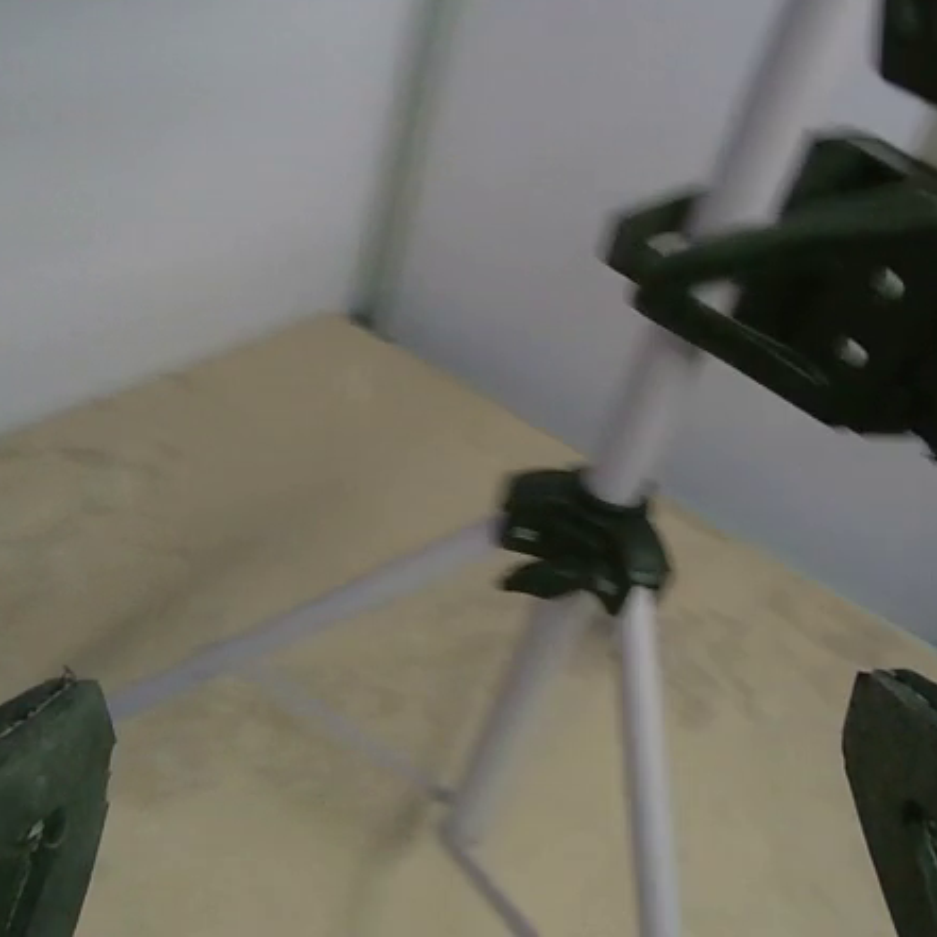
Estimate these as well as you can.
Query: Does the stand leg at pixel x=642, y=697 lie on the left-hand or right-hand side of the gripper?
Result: Right, as far as I can tell.
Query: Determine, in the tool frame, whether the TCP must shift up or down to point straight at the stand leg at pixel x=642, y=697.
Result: It's down.
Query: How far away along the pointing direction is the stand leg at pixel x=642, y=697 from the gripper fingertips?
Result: 132 millimeters along the approach axis.
